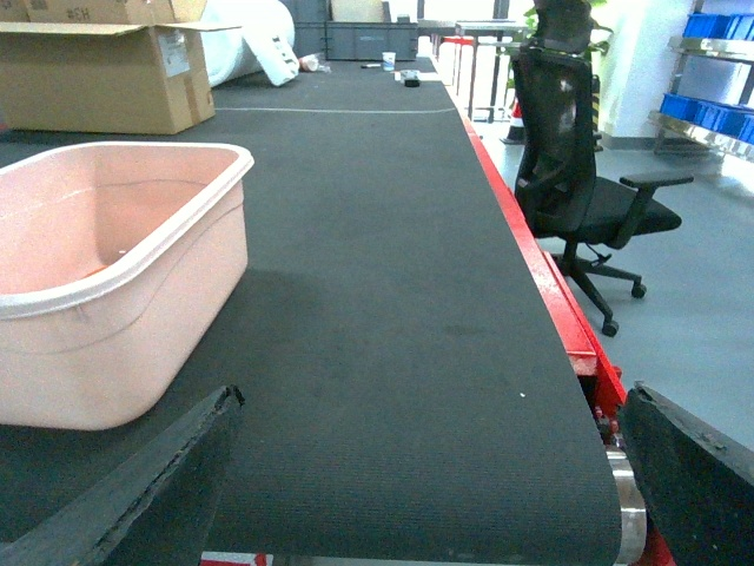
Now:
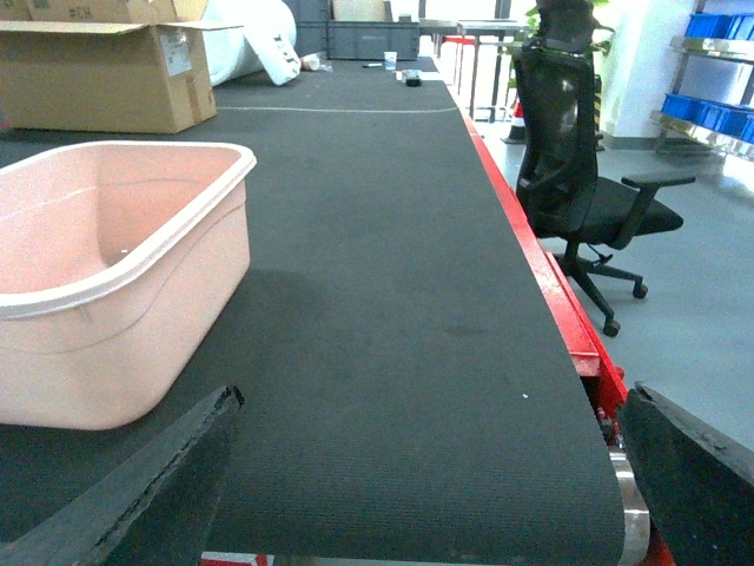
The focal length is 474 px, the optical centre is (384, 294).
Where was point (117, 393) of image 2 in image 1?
[115, 393]
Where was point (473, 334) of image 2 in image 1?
[470, 333]
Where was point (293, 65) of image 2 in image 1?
[292, 66]
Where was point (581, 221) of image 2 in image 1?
[580, 221]
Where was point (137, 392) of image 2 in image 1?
[135, 392]
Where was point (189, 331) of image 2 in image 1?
[187, 332]
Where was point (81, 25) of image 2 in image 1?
[80, 26]
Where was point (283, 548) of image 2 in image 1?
[282, 548]
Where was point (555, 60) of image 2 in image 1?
[553, 61]
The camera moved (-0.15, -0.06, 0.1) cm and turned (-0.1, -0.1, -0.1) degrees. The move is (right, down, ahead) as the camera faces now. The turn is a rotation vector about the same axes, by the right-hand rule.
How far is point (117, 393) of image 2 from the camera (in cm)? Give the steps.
In image 1: (115, 393)
Lens distortion: small
Corrected for the turn = (115, 393) rotated by (0.1, 0.1, 0.1) degrees = (116, 392)
Parallax in x = 116 - 117 = -1 px, too small to triangulate
Depth ≈ 33.7 cm
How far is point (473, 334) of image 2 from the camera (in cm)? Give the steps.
In image 1: (470, 333)
Lens distortion: small
Corrected for the turn = (470, 333) rotated by (0.1, 0.1, 0.1) degrees = (471, 332)
Parallax in x = 471 - 473 = -2 px, too small to triangulate
Depth ≈ 47.8 cm
